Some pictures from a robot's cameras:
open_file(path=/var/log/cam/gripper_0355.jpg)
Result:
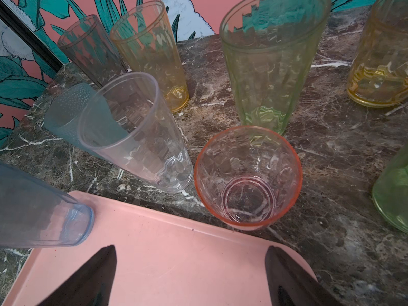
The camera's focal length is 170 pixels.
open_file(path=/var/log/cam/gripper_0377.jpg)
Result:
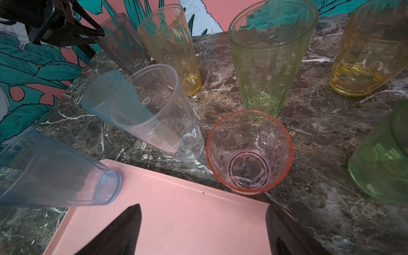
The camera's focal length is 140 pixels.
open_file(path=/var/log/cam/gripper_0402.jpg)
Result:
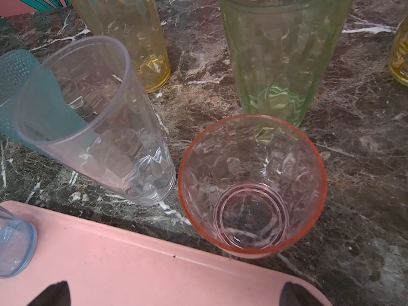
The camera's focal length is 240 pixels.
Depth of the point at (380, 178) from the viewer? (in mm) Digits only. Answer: 223
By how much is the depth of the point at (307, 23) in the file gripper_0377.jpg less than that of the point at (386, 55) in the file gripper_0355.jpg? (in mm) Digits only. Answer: 49
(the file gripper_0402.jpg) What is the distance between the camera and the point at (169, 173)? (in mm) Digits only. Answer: 237
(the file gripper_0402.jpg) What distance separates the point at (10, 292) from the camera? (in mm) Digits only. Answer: 226
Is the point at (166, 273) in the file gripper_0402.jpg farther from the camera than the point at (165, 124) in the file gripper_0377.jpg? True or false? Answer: true
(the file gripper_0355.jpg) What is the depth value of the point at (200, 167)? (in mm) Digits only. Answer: 162
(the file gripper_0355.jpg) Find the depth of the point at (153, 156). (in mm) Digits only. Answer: 159
